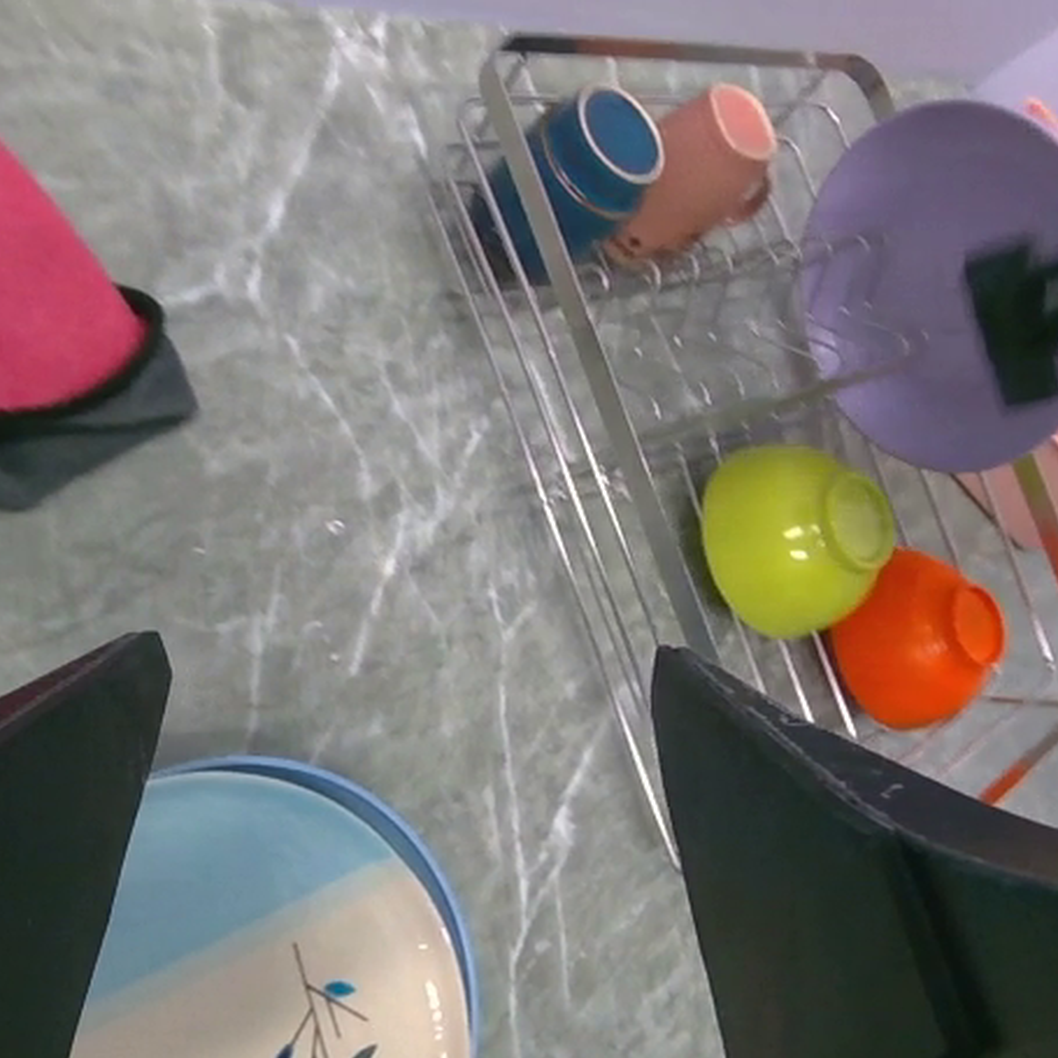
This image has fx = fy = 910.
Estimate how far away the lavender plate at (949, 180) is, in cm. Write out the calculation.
Actual size ≈ 18.8 cm
Opposite edges: (921, 465), (976, 104)
Size in pixels = √((976 − 921)² + (465 − 104)²) = 365 px
Depth = focal length × actual size ÷ size in pixels = 910 × 18.8 ÷ 365 = 46.9 cm
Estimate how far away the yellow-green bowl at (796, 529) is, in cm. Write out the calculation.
Actual size ≈ 9.9 cm
Opposite edges: (705, 493), (871, 587)
Size in pixels = √((871 − 705)² + (587 − 493)²) = 191 px
Depth = focal length × actual size ÷ size in pixels = 910 × 9.9 ÷ 191 = 47.2 cm
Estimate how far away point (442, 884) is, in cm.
36.9
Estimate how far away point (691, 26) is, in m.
0.624
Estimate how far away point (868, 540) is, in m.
0.472
